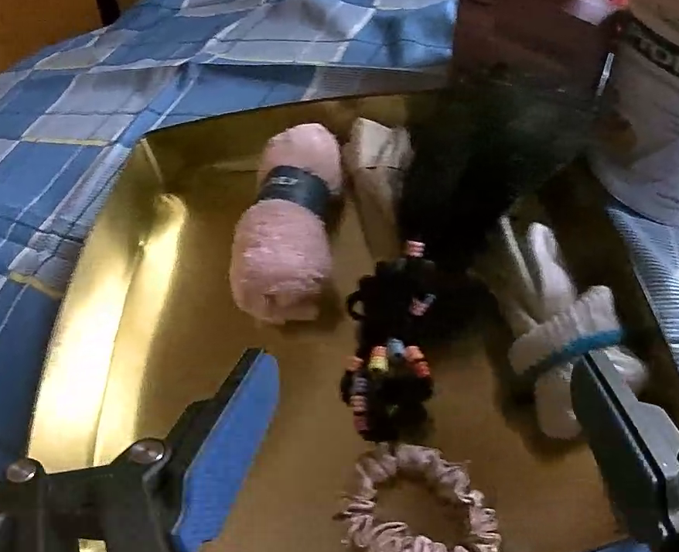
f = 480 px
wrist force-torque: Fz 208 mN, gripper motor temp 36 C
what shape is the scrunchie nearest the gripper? It's a ring with an open middle.
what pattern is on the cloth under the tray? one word Plaid
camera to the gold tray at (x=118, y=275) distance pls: 278 millimetres
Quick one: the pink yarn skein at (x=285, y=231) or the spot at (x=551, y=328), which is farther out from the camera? the pink yarn skein
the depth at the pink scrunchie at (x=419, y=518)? 184 millimetres
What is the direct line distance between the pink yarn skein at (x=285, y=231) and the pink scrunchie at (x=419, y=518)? 151 millimetres
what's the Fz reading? 208 mN
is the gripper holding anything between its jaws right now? No, the jaws are open and not gripping anything.
